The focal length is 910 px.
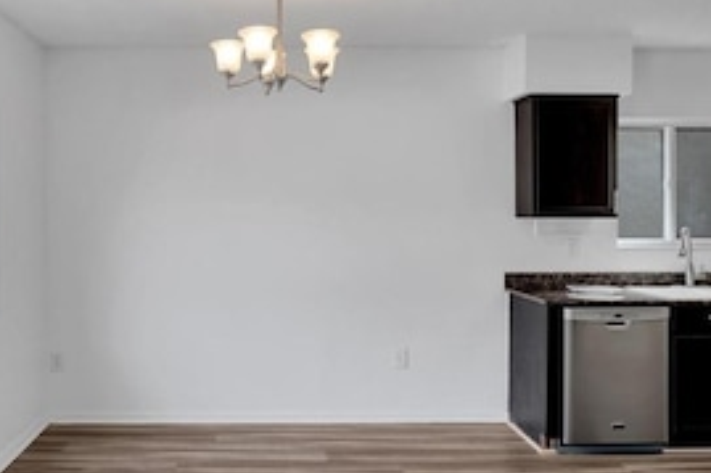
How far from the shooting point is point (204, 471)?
476cm

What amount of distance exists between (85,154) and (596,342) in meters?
3.32

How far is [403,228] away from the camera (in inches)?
233

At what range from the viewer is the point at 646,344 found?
5334mm

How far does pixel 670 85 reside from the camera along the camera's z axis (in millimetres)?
6217

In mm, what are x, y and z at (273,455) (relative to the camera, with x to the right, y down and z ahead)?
(-470, 1223, 5110)

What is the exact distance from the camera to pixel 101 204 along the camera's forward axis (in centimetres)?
575

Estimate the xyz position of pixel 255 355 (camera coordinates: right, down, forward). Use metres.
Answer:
(-0.66, 0.76, 5.86)

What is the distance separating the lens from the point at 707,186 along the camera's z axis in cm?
639

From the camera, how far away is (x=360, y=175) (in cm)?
589

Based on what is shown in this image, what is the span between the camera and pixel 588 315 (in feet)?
17.3

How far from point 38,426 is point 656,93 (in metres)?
4.55

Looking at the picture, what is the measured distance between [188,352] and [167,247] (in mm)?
697

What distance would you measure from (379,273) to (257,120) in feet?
4.16

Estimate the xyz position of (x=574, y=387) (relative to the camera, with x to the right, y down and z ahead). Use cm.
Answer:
(121, 84, 527)

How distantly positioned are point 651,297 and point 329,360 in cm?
199

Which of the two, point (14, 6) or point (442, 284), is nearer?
point (14, 6)

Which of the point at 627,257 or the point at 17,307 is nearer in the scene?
the point at 17,307

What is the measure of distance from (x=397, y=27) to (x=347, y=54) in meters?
0.68

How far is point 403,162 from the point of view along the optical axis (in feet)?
19.4
